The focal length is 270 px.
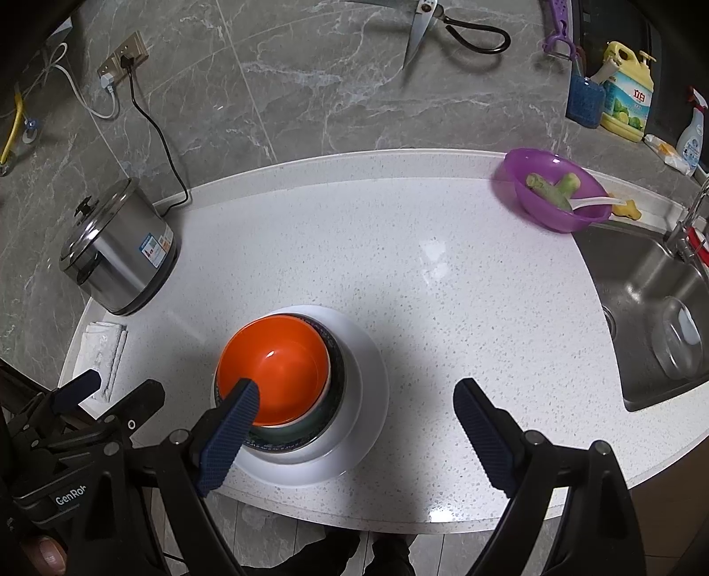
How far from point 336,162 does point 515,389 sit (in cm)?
50.0

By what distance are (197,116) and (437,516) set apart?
765mm

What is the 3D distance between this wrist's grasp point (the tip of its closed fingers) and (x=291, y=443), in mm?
147

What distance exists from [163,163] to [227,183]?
0.20m

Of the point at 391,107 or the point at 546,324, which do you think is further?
the point at 391,107

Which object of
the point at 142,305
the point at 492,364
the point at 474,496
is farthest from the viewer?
the point at 142,305

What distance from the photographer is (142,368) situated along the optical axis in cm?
36.8

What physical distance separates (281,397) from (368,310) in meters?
0.16

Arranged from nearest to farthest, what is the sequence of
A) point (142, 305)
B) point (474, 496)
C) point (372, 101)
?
1. point (474, 496)
2. point (372, 101)
3. point (142, 305)

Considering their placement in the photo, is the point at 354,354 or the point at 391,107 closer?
the point at 354,354

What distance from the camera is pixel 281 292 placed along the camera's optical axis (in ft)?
1.30

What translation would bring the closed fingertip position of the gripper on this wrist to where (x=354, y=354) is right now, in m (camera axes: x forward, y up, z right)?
(0.192, -0.022, -0.001)

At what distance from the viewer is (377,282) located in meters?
0.38

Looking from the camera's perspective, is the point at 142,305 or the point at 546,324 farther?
the point at 142,305

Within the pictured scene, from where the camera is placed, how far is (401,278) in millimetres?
372

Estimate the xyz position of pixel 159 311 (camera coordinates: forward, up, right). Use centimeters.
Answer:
(43.2, -1.3, -38.2)

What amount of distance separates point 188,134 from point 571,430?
84.6cm

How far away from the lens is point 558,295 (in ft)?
1.02

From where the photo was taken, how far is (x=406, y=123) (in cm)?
41.1

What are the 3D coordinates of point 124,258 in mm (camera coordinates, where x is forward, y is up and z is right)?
(366, 87, -430)

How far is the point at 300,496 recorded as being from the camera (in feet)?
0.80

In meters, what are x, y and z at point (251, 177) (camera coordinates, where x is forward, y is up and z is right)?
(0.529, 0.289, -0.231)

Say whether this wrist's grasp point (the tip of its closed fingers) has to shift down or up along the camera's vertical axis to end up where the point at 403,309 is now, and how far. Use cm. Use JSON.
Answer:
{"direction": "up", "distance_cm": 3.1}

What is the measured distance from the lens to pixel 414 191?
18.61 inches

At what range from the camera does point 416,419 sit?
0.892 ft

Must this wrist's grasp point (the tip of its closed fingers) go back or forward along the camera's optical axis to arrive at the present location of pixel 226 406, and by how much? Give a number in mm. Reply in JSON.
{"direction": "back", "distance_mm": 44}

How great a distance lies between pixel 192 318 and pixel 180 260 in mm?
181
